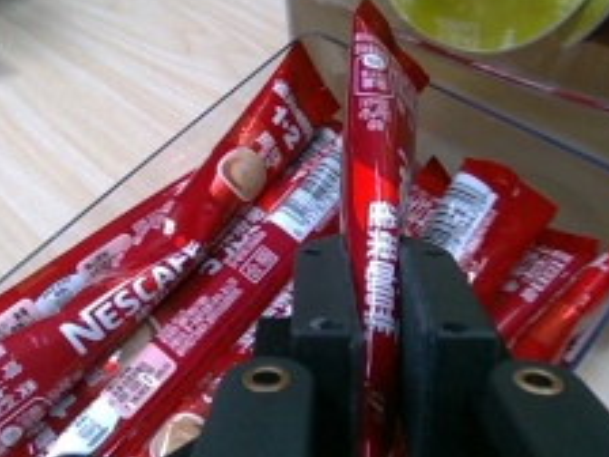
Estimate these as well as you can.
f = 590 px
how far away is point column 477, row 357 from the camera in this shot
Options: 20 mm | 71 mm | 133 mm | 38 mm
71 mm

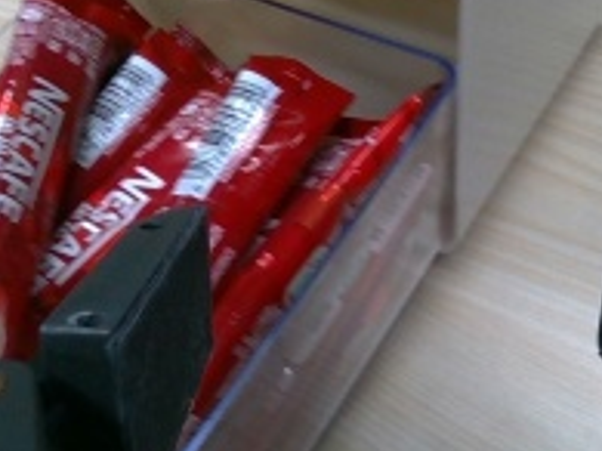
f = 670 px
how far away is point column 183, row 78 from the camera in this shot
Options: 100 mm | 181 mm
181 mm

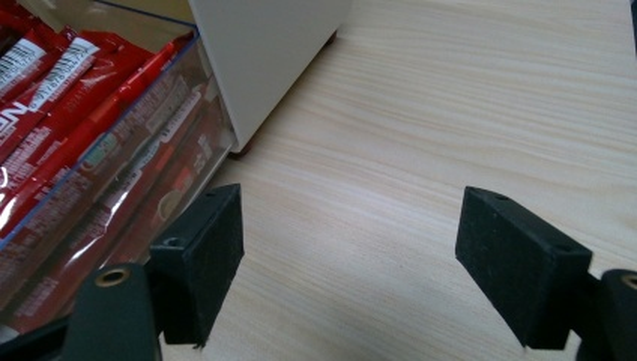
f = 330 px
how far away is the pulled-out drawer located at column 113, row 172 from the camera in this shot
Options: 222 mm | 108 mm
108 mm

